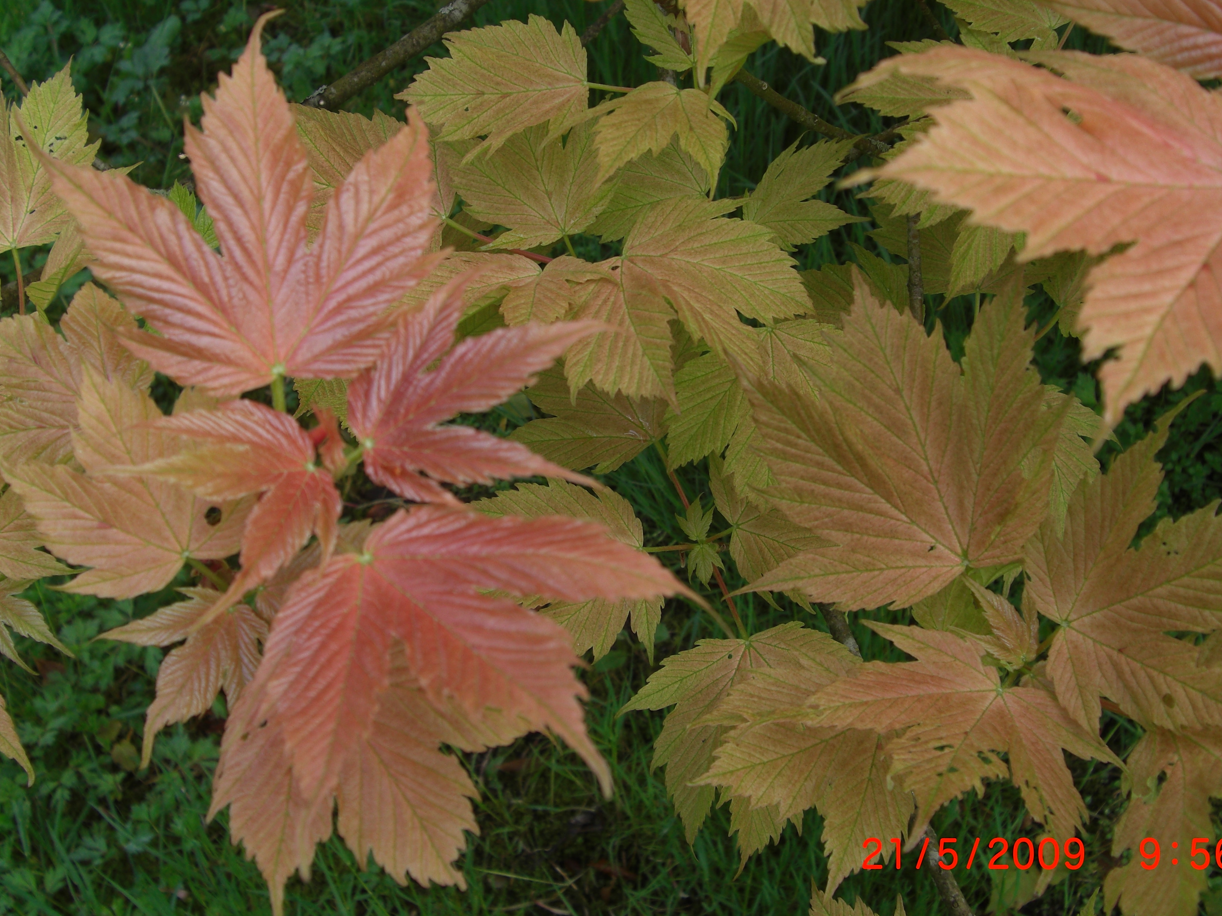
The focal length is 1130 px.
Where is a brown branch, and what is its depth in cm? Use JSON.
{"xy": [814, 119], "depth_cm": 56.7}
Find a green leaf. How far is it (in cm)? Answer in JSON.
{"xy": [503, 82], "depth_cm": 48.9}
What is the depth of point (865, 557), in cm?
40.8
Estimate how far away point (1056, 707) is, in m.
0.396
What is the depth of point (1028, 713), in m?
0.395
